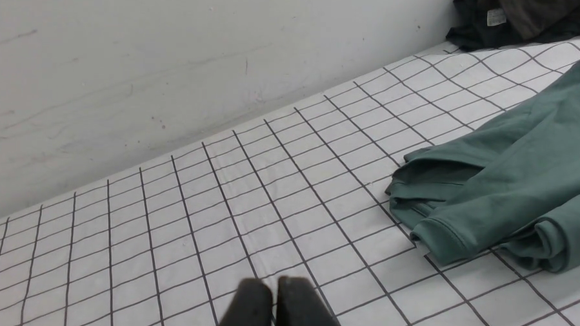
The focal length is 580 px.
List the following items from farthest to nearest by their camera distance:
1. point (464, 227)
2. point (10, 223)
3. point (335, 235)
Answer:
1. point (10, 223)
2. point (335, 235)
3. point (464, 227)

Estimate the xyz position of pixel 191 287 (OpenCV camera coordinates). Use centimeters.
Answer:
(-9.3, 11.8, 54.6)

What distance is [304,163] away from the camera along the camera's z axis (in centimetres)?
68.0

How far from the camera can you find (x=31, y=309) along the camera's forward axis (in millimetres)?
584

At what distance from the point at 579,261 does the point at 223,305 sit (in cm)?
28.6

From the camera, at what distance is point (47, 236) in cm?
69.9

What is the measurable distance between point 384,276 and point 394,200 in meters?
0.085

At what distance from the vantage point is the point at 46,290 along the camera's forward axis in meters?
0.603

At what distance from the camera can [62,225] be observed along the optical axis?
711mm

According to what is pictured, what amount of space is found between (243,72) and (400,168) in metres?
0.330

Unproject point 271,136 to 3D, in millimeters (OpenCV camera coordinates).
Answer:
(-24, -34, 759)

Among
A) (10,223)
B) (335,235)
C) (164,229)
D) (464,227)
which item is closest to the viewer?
(464,227)

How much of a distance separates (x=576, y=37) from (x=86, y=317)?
678 mm

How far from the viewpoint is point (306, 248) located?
0.551 m

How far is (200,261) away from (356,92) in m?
0.347

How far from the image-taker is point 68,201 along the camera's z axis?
76.0 cm

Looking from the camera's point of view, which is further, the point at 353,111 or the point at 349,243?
the point at 353,111

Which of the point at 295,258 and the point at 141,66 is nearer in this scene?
the point at 295,258

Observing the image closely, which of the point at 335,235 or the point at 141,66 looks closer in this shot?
the point at 335,235

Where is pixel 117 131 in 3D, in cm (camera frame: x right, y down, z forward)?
(-24.0, -4.4, 80.2)

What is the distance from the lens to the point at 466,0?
82.8 cm

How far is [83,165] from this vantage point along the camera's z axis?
80.8 cm

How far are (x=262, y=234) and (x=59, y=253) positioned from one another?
250 millimetres
